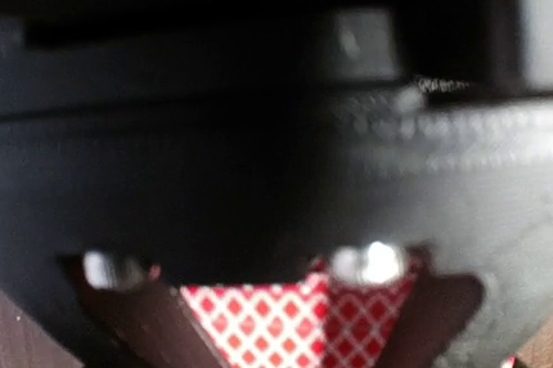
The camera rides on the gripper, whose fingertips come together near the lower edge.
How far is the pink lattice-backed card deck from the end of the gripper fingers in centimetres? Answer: 2
